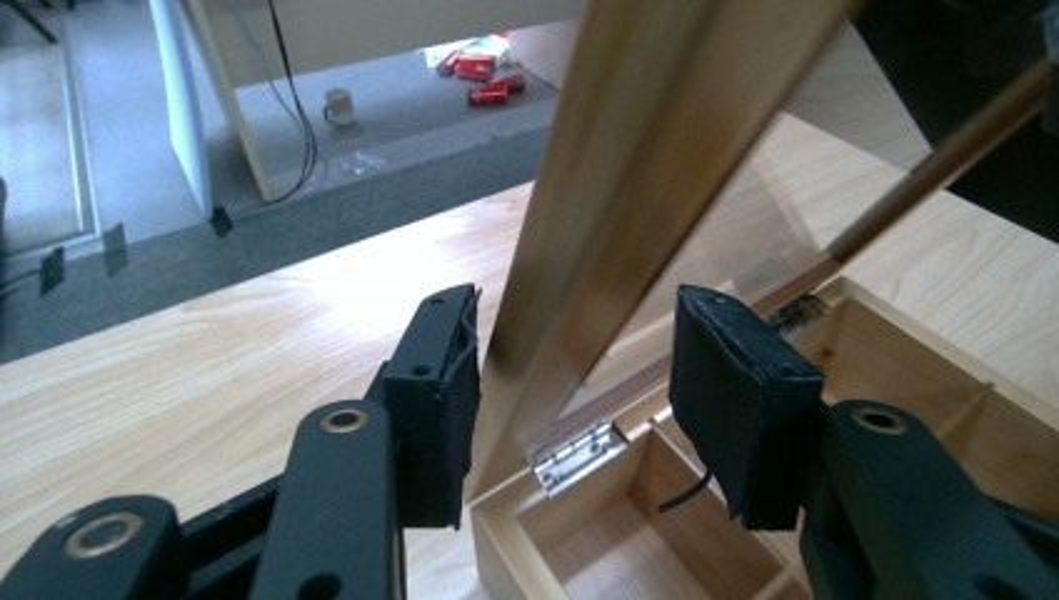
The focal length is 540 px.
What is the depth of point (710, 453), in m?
0.09
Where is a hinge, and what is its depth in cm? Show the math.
Position in the image: (598, 443)
Endpoints: (540, 481), (615, 432)
Size in pixels = √((615 − 540)² + (481 − 432)²) = 90 px
True size ≈ 3.6 cm
Distance = focal length × true size ÷ size in pixels = 540 × 3.6 ÷ 90 = 21.6 cm
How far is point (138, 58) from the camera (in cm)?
224.3
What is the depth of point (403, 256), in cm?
40.6
